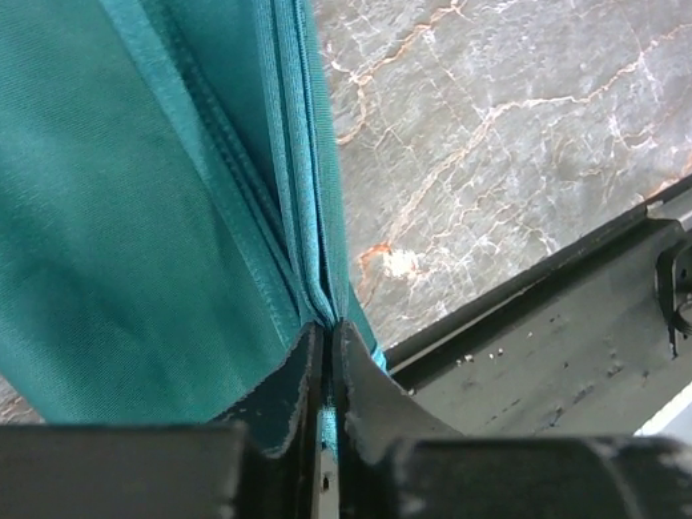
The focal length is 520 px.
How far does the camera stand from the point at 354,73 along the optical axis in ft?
0.59

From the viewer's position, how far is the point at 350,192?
0.19 meters

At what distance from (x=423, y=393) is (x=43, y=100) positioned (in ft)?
0.57

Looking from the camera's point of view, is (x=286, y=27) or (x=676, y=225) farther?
(x=676, y=225)

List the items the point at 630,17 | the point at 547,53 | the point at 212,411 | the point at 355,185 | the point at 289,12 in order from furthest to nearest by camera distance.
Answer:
the point at 630,17, the point at 547,53, the point at 355,185, the point at 212,411, the point at 289,12

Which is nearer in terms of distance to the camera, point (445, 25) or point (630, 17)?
point (445, 25)

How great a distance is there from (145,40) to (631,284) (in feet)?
0.89

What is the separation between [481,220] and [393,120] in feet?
0.20

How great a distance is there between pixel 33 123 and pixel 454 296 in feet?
0.53

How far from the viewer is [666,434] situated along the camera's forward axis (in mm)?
336

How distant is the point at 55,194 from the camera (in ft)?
0.43

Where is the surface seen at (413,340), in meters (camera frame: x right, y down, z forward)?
(0.027, 0.033, 0.213)

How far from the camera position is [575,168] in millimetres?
249

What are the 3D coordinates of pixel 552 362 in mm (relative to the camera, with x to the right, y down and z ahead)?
(104, 52, 262)

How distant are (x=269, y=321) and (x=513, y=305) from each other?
0.433 ft

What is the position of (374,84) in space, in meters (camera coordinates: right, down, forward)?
(0.010, -0.062, 0.185)

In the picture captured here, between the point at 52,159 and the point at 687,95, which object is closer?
the point at 52,159

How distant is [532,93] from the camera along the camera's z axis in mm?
226

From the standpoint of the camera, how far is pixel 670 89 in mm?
280

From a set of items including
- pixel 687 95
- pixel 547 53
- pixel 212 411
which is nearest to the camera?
pixel 212 411

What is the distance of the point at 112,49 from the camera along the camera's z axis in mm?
131

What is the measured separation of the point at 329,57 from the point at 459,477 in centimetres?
16.4

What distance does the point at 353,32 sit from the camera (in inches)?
6.97
